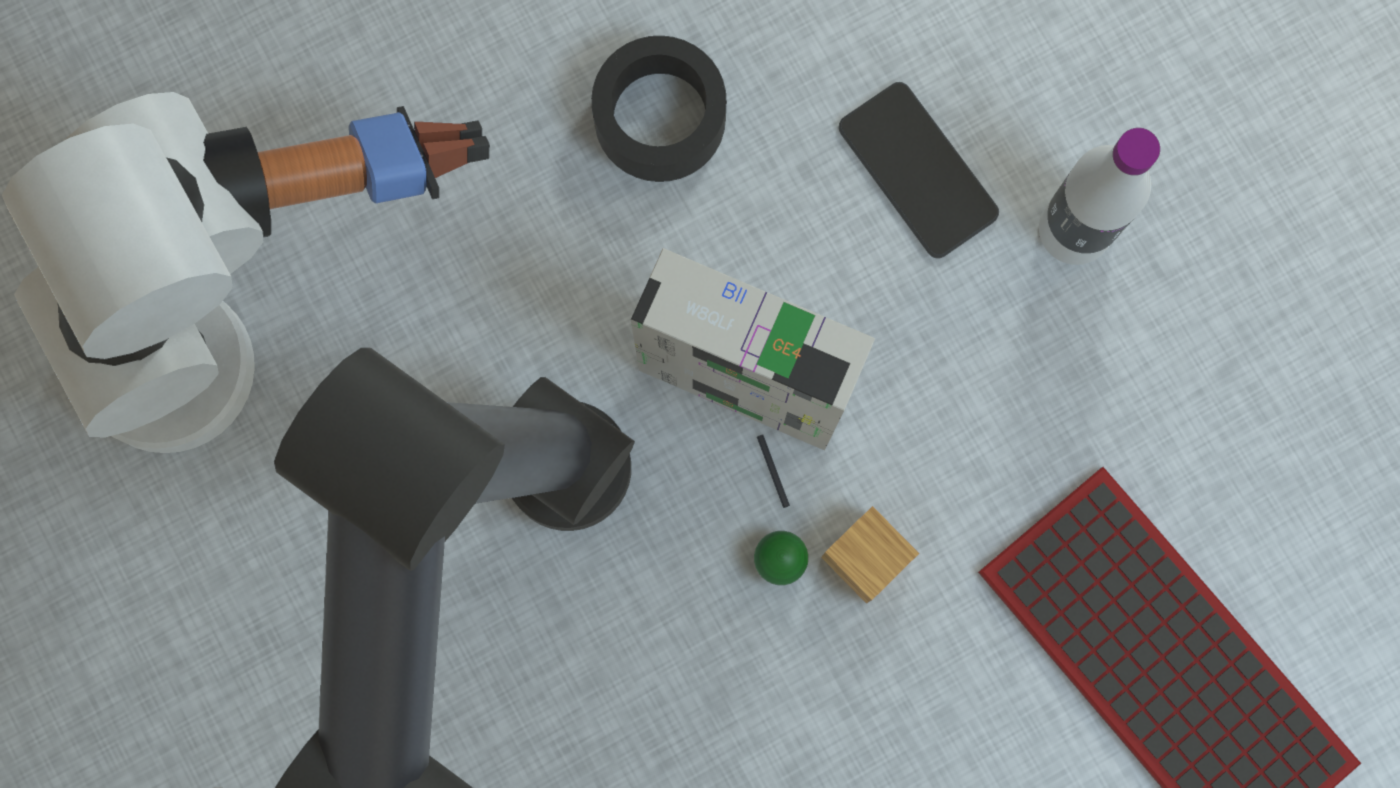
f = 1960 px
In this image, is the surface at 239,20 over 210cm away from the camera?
no
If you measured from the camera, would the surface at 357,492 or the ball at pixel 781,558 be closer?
the surface at 357,492
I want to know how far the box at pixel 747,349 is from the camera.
136cm
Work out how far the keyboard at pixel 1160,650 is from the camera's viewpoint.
152cm
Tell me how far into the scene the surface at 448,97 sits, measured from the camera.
161cm
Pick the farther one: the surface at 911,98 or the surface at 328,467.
the surface at 911,98
